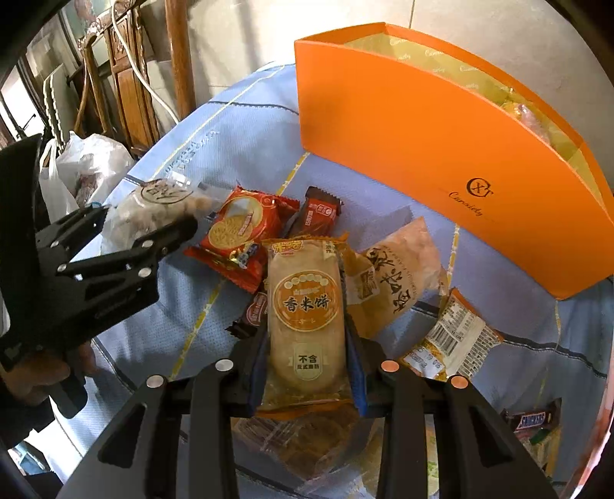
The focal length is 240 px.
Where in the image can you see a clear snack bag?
(161, 207)

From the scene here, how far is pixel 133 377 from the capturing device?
0.14 meters

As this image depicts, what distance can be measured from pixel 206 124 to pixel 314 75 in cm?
18.7

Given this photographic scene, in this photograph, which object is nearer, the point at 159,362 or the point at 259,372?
the point at 259,372

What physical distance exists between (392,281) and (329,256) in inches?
1.68

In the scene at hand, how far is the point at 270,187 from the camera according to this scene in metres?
0.20

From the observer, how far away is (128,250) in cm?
10.8

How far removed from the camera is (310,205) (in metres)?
0.18

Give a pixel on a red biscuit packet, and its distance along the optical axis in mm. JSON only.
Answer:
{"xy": [242, 230], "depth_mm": 153}

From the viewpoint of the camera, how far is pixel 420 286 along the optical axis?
13.2 cm

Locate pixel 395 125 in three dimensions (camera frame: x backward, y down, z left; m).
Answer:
(-0.138, -0.094, -0.061)

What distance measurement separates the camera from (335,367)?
92mm

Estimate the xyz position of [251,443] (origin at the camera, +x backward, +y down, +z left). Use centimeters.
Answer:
(-10.6, 10.8, 3.4)

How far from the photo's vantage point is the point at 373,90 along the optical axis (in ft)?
0.40

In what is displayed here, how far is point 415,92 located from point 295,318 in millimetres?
147

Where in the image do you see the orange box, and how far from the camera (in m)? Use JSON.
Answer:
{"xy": [422, 154], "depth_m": 0.144}

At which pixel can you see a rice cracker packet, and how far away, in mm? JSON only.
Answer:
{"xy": [303, 307], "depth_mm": 105}

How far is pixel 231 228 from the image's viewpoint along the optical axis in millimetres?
155

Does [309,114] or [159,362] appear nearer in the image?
[159,362]

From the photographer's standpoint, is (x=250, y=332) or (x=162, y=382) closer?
(x=162, y=382)

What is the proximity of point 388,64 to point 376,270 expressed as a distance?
5.12 inches
